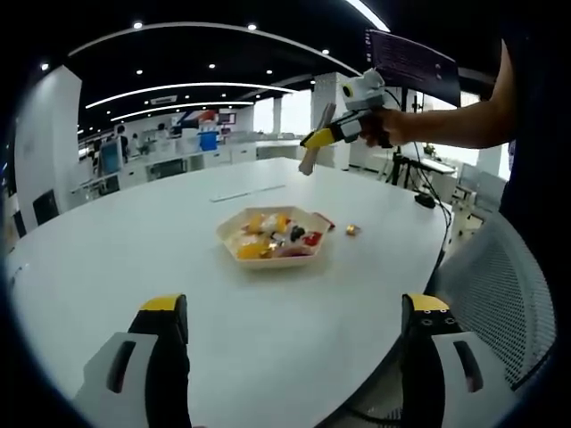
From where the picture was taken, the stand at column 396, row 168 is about 0.982 m away.
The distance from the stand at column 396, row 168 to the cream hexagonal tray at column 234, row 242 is 1.028 m.
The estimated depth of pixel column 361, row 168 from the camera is 4.810 m.
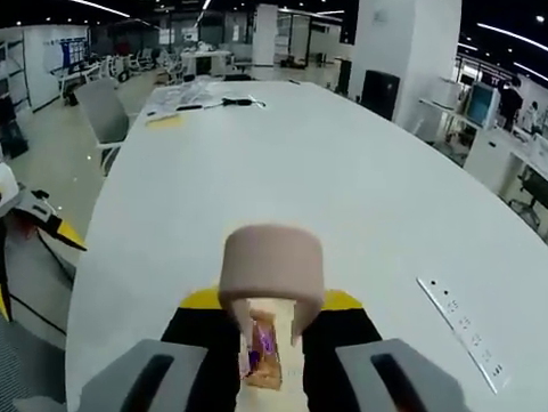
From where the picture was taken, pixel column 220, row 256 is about 0.392 m away.
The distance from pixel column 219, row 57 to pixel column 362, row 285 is 5.784 m.
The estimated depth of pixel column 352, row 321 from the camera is 0.080 m.
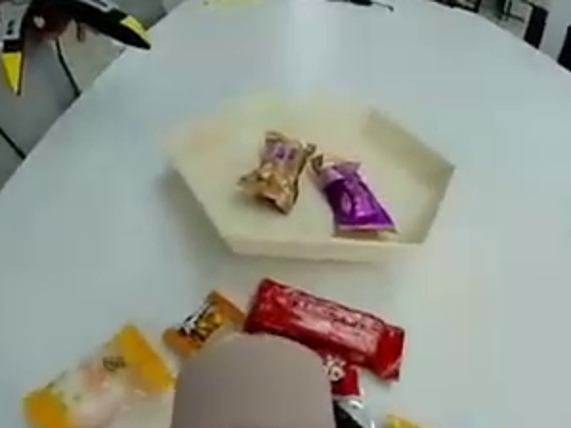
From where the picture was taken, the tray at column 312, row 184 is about 0.312 m away.
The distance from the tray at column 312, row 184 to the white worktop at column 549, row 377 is 0.218 m.
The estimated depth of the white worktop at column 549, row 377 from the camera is 0.201 m.
